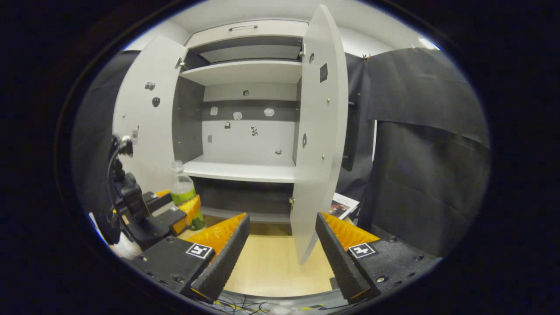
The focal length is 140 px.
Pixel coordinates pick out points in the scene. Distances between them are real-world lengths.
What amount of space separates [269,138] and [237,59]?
528 millimetres

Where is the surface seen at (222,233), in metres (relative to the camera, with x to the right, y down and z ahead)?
(-0.051, 0.072, 0.099)

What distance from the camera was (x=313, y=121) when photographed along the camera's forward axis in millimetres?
261

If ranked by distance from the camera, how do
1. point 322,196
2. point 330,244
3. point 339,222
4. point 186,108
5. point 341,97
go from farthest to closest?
point 186,108
point 322,196
point 341,97
point 339,222
point 330,244

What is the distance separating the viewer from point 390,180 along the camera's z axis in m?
0.684

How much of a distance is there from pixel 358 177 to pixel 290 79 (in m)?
0.934

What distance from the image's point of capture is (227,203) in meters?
0.563

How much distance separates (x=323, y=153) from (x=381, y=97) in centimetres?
90.1

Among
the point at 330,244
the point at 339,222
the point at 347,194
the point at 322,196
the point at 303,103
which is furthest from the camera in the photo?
the point at 347,194

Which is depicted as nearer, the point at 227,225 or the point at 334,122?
the point at 227,225

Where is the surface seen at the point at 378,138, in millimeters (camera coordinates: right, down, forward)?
(689, -177, 806)

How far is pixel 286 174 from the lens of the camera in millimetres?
451

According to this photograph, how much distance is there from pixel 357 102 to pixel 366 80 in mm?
988

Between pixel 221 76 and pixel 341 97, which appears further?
pixel 221 76

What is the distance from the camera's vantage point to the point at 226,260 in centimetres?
6.7

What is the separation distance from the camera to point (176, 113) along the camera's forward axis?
37.6 cm

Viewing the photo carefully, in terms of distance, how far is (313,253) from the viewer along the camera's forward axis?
42.1cm

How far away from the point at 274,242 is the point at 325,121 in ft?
1.797

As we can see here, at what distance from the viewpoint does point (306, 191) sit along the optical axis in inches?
11.94

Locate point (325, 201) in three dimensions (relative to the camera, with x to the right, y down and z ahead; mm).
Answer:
(66, 68, 192)

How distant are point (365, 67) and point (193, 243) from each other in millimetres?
1336

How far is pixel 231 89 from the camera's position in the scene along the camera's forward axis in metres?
0.553

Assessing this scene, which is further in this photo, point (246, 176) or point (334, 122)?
point (246, 176)
